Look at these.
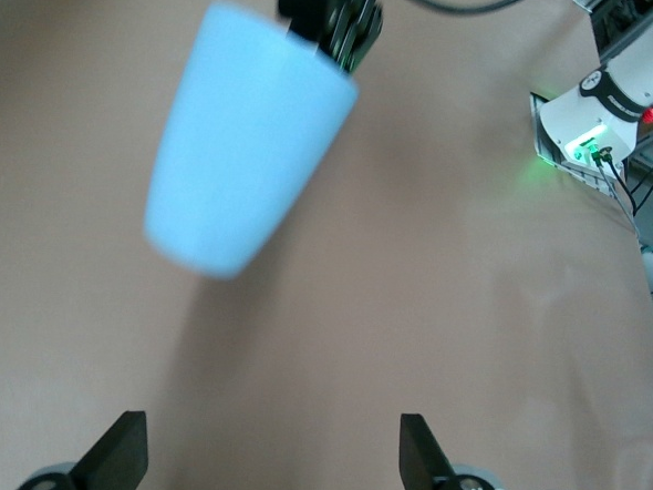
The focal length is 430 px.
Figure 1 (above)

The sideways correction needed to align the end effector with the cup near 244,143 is two centimetres left.
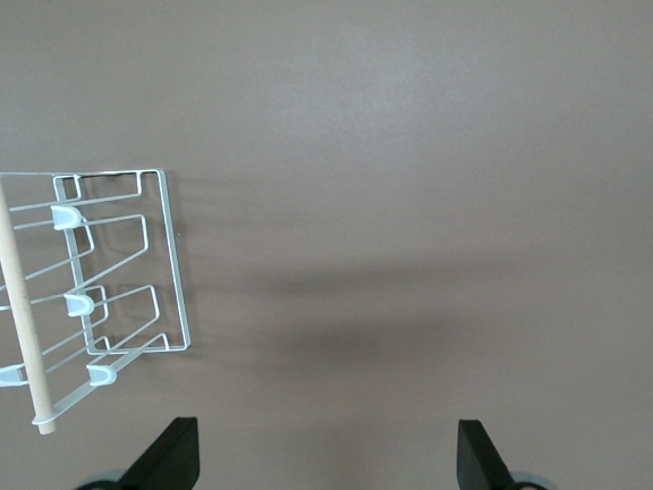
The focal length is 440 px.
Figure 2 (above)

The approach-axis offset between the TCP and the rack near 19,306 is twenty-two centimetres.
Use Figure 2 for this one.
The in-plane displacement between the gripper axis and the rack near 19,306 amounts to twenty-nine centimetres left and zero centimetres up.
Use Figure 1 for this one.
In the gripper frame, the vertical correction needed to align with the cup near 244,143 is twelve centimetres up.
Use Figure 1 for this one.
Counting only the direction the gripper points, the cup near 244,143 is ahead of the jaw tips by seven centimetres.
